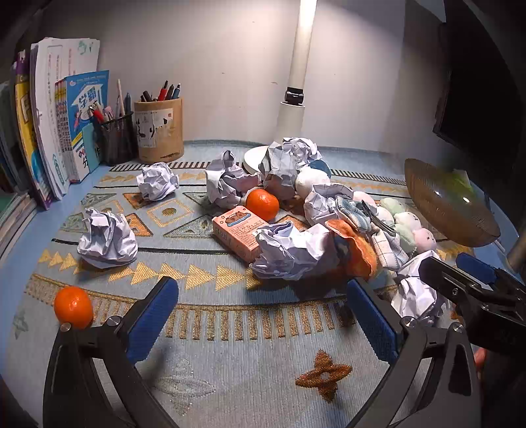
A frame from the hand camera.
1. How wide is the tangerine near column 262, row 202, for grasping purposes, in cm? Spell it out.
four centimetres
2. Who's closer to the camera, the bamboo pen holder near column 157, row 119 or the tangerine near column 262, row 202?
the tangerine
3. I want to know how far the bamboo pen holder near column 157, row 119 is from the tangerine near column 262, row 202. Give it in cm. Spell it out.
twenty-four centimetres
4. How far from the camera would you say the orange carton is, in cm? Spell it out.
nineteen centimetres
